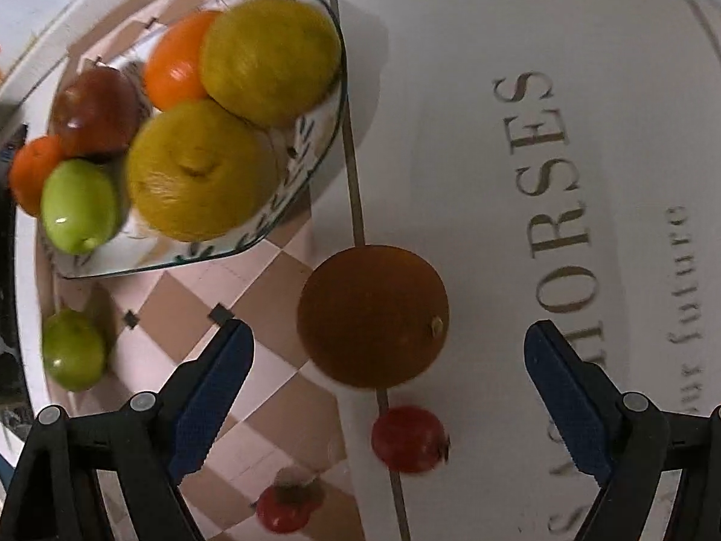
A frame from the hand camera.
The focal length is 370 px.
<question>Planning a pinch grasp on the brown round fruit at <371, 314>: how wide is it?</question>
<answer>0.054 metres.</answer>
<question>What's nearer the camera in this picture, the brown round fruit at <371, 314> or the brown apple at <96, 115>?</question>
<answer>The brown round fruit.</answer>
<question>Give me the direct distance from the brown apple at <96, 115> to the brown round fruit at <371, 314>.</question>
<answer>0.201 metres.</answer>
